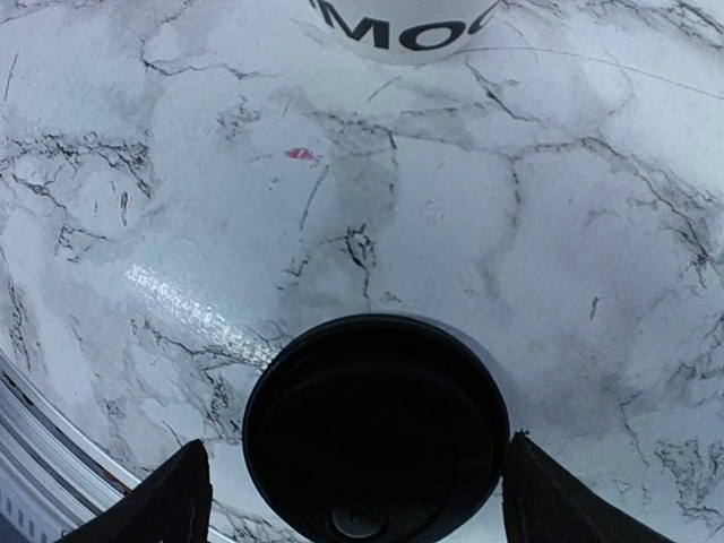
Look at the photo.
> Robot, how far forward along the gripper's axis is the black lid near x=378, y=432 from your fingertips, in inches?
around 0.4 inches
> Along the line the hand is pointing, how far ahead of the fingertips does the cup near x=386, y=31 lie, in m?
around 0.050 metres
